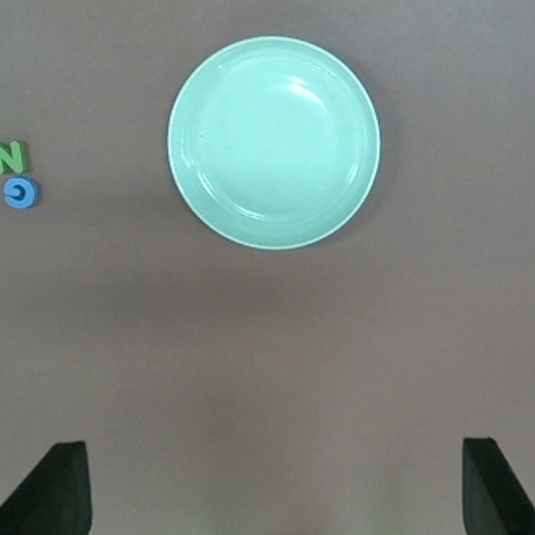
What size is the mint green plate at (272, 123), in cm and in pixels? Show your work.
True span ≈ 19.6 cm
Edge pixels: (274, 38), (274, 247)
Span in pixels = 247 - 38 = 209 px
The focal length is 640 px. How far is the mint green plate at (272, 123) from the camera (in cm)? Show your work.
Depth = focal length × true span / span in pixels = 640 × 19.6 / 209 = 60.0 cm
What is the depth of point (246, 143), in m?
0.61
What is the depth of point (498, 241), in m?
0.62
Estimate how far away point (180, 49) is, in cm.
59.9
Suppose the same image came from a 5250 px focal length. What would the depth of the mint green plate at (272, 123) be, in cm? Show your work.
Depth = focal length × true span / span in pixels = 5250 × 19.6 / 209 = 492.3 cm
